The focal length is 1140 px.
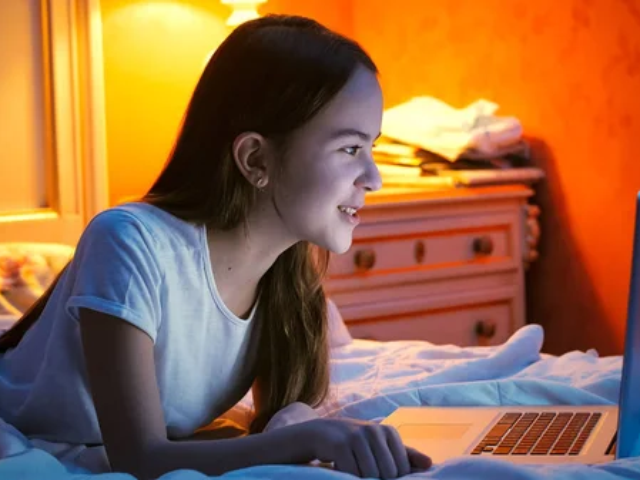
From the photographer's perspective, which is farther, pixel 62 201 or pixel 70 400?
pixel 62 201

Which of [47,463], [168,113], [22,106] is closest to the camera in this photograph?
[47,463]

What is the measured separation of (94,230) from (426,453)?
1.36ft

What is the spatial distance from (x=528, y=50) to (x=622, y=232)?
0.57 meters

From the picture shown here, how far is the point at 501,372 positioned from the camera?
63.2 inches

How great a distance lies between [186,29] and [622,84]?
123 cm

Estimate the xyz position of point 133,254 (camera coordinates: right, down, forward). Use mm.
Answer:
(-191, 15, 1168)

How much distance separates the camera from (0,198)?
8.92 ft

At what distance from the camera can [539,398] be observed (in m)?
1.39

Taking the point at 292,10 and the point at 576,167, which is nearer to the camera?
the point at 576,167

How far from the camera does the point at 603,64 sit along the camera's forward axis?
112 inches

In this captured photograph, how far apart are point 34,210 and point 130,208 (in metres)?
1.61

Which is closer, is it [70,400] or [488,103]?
[70,400]

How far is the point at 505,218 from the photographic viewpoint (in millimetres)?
2941

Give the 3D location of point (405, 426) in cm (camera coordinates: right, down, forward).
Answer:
(10, 21, 129)

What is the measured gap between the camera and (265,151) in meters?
1.25

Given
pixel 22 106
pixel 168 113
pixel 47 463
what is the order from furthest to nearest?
1. pixel 168 113
2. pixel 22 106
3. pixel 47 463

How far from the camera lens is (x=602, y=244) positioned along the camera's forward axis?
2.92 metres

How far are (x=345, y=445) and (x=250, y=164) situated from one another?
37 centimetres

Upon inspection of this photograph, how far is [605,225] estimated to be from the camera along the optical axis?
2.90 metres

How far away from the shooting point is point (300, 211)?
1256 millimetres

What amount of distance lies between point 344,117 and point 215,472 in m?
0.41

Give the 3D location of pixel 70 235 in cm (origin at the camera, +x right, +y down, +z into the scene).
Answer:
(-61, -1, 280)
